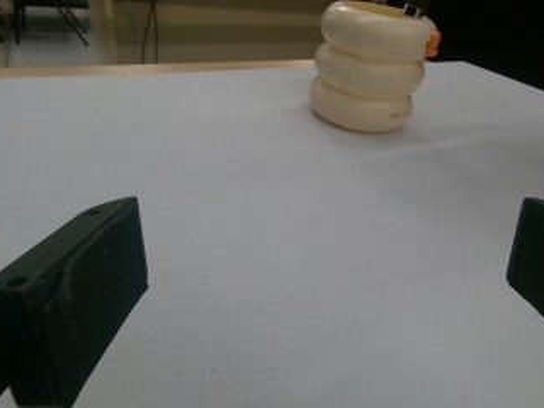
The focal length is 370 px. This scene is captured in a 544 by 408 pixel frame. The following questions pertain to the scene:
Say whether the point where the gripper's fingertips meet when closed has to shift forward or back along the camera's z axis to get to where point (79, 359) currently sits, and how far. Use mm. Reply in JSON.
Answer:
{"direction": "back", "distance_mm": 44}

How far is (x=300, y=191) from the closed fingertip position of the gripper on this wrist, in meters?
0.140

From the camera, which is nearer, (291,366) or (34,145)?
(291,366)

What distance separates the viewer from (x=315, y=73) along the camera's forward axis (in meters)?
0.482

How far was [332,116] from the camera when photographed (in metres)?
0.341

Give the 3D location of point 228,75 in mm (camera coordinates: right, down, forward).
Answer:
(-50, -150, 433)

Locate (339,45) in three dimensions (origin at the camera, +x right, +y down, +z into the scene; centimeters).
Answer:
(5.7, -13.5, 31.1)

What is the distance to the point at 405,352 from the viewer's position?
156 millimetres

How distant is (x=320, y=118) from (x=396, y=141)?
0.251 ft

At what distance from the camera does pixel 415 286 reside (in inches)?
7.45

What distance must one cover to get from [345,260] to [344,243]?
0.014m

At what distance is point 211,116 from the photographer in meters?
0.331

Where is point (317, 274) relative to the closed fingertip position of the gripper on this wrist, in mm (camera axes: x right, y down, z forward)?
(9, 34, 77)

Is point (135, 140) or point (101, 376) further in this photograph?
point (135, 140)

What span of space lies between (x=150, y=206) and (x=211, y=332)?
9.4cm

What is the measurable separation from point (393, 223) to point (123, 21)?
149.3 centimetres

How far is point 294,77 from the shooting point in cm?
46.1

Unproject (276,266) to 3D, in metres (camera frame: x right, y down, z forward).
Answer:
(0.002, 0.032, 0.190)

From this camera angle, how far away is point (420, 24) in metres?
0.292

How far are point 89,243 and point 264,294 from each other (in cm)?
11.3

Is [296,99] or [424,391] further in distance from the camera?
[296,99]

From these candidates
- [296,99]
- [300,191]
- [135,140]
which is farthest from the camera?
[296,99]

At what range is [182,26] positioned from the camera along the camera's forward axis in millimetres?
1475

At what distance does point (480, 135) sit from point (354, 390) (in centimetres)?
33.2

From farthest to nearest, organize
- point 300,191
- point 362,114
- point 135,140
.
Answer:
point 362,114, point 135,140, point 300,191

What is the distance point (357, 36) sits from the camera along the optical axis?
297 mm

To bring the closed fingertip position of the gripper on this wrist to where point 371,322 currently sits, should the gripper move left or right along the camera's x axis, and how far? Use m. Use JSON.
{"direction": "right", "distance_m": 0.031}
